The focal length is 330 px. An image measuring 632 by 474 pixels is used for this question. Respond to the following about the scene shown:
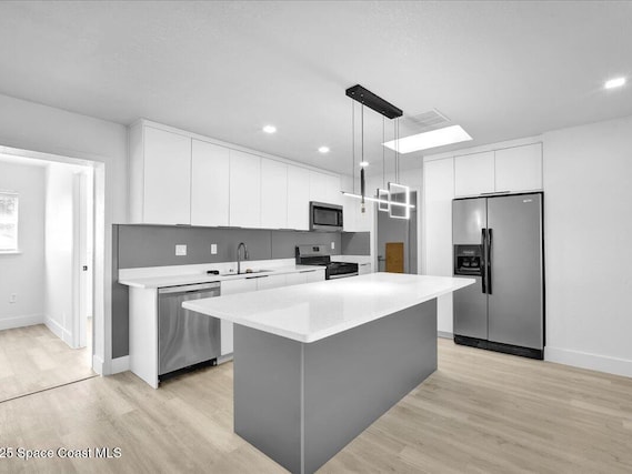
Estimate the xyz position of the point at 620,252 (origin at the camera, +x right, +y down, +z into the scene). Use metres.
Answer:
(2.88, 0.15, 3.03)

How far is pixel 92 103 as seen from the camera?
278 centimetres

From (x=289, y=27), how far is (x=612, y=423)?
129 inches

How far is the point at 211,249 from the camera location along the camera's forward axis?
4.05m

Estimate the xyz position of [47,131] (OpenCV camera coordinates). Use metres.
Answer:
(-2.23, -0.88, 2.83)

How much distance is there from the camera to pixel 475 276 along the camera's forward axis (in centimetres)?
386

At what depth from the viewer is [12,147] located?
266cm

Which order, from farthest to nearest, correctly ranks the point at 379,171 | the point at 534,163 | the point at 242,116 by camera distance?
the point at 379,171 → the point at 534,163 → the point at 242,116

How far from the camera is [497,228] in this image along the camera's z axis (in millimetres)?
3693

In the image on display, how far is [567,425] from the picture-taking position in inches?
86.2

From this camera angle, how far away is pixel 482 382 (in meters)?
2.89

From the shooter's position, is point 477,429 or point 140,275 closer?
point 477,429

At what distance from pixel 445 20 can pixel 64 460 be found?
323 centimetres

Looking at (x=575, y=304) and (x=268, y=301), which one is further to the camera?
(x=575, y=304)

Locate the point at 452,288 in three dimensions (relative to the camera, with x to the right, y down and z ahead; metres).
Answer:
(1.03, 0.39, 2.46)

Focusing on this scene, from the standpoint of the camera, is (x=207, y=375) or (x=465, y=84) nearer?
(x=465, y=84)

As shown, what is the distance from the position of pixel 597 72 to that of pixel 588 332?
7.96 ft

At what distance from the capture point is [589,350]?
318 centimetres

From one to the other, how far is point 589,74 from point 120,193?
3.97 metres

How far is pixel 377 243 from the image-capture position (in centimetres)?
587

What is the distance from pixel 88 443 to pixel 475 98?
12.0 feet

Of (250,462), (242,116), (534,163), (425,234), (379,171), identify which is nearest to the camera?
(250,462)

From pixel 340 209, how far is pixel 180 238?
2609mm
